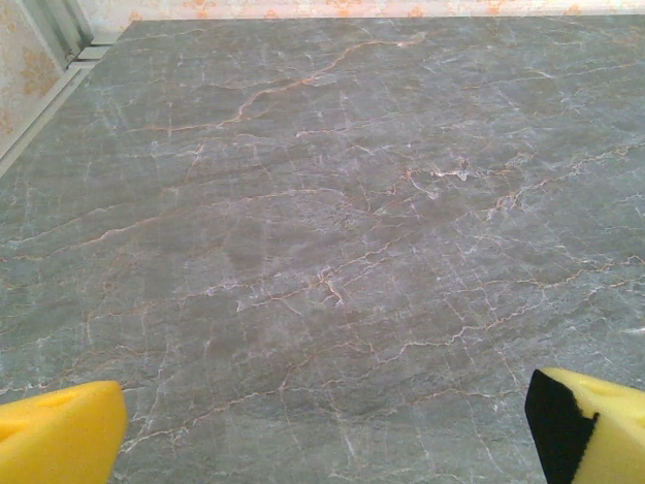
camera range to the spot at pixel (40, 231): 23.3 centimetres
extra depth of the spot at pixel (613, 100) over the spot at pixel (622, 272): 8.6 centimetres
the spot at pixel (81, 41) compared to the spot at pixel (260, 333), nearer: the spot at pixel (260, 333)
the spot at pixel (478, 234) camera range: 21.6 centimetres
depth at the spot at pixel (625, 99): 28.3 centimetres
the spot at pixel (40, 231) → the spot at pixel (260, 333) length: 15.1 centimetres
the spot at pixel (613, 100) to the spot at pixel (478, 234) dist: 16.8 centimetres
